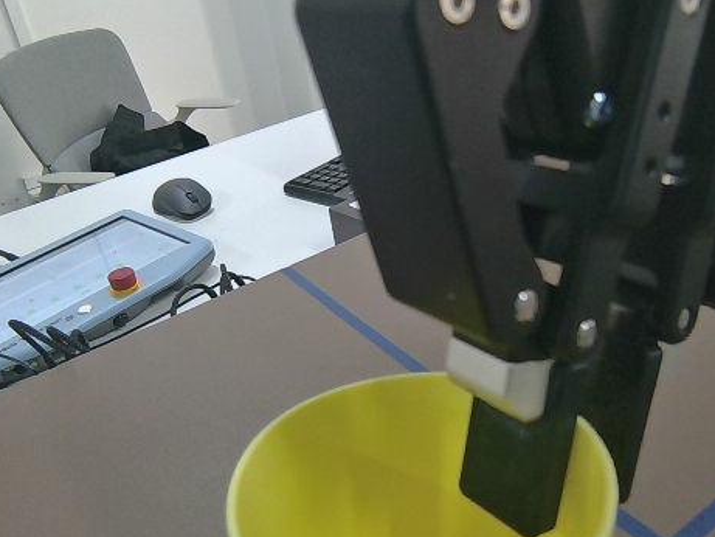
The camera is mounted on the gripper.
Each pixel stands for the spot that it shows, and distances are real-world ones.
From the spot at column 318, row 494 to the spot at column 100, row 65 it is 1.952m.
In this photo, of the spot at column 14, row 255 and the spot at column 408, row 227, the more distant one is the spot at column 14, row 255.
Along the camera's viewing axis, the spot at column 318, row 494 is 0.167m out.
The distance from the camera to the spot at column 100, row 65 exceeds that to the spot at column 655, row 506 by 1.541m.
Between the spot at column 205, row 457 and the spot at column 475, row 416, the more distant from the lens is the spot at column 205, row 457.
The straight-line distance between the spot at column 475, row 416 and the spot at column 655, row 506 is 0.268m.
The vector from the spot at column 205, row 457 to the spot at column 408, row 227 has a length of 0.361m.
